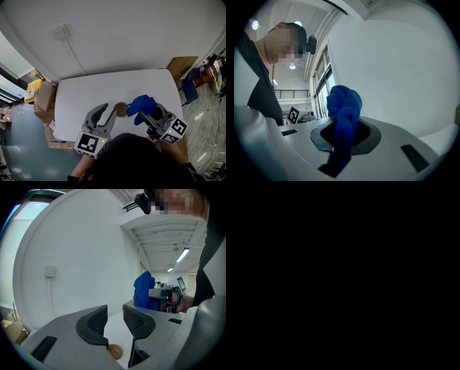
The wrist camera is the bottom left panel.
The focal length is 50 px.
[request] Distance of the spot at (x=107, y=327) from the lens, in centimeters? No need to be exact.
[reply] 43 centimeters
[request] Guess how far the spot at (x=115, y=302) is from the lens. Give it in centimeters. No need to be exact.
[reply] 86 centimeters
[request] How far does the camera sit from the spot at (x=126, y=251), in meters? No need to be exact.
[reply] 1.08 meters
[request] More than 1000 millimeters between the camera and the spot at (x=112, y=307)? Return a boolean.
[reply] false
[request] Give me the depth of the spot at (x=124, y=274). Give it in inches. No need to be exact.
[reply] 40 inches
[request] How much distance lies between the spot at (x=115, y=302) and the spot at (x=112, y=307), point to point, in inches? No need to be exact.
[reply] 4 inches
